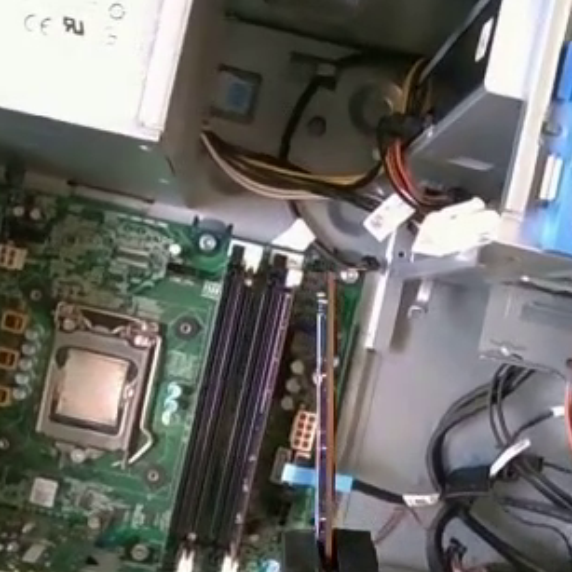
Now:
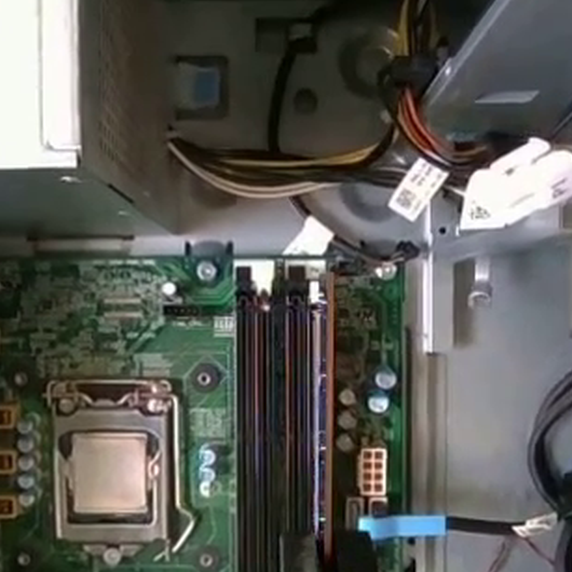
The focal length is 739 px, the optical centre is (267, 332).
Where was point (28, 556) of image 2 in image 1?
[8, 441]
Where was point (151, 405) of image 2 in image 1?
[138, 340]
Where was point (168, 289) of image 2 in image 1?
[174, 250]
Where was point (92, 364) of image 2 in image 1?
[97, 296]
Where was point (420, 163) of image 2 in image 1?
[394, 197]
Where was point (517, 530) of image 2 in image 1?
[406, 499]
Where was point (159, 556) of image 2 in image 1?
[116, 463]
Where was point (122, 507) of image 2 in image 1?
[95, 417]
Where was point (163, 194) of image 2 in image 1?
[188, 173]
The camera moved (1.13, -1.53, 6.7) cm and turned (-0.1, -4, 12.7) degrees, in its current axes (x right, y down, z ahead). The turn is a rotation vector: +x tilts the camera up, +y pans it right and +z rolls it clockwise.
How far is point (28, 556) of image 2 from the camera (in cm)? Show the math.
In image 1: (8, 441)
Lens distortion: small
Without the rotation = (8, 441) rotated by (0.1, 4, -12.7) degrees = (94, 485)
Shift in y = 485 - 556 = -71 px
Pixels from centre = 485 - 332 = 153 px
Depth = (focal length × move down - pixels from centre × move ahead) / shift = (739 × (-1.53) - 153 × 6.7) / (-71) = (-1130.67 - 1025.1) / (-71) = -2155.77 / (-71) = 30.4 cm
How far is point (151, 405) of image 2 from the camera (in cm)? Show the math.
In image 1: (138, 340)
Lens distortion: small
Without the rotation = (138, 340) rotated by (0.1, 4, -12.7) degrees = (195, 361)
Shift in x = 195 - 151 = 44 px
Pixels from centre = 195 - 267 = -72 px
Depth = (focal length × move right - pixels from centre × move ahead) / shift = (739 × 1.13 - (-72) × 6.7) / 44 = (835.07 - (-482.4)) / 44 = 1317.47 / 44 = 29.9 cm
